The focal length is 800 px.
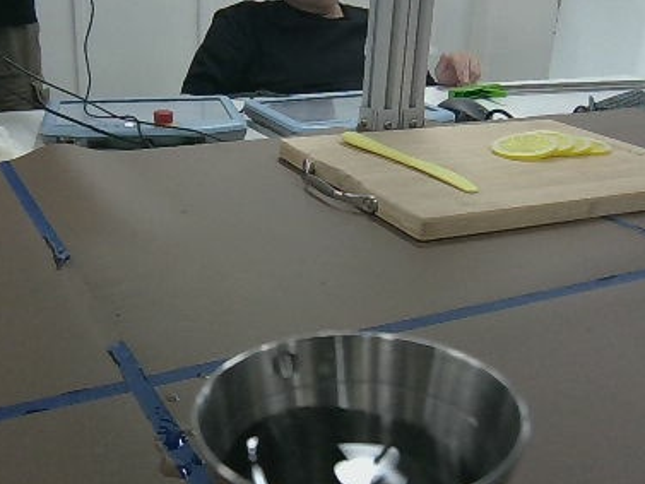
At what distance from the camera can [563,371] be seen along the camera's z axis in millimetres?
398

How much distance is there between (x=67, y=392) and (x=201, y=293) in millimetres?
120

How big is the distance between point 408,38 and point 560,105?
0.869 metres

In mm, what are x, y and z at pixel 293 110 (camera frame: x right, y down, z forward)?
(-48, -216, 1305)

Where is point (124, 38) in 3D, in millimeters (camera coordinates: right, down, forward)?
(-651, -668, 2591)

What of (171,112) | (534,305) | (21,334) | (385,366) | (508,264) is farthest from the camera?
(171,112)

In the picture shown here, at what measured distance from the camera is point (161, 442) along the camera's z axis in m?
0.324

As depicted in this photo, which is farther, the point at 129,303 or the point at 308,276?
the point at 308,276

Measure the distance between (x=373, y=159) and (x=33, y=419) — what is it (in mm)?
411

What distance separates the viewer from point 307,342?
210mm

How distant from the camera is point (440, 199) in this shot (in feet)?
1.928

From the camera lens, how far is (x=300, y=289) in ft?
1.549

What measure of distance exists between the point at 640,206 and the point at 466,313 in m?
0.259

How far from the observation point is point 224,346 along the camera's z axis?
40.3cm

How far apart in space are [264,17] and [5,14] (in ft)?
1.805

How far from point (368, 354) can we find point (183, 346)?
0.208 m

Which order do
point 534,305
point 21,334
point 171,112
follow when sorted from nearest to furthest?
point 21,334, point 534,305, point 171,112

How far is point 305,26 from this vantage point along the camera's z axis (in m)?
1.791

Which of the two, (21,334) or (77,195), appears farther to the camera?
(77,195)

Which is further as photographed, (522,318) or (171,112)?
(171,112)

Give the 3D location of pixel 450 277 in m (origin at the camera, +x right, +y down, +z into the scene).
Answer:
(0.080, 0.023, 0.501)

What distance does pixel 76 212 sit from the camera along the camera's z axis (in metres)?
0.574

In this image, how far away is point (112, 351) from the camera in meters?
0.393
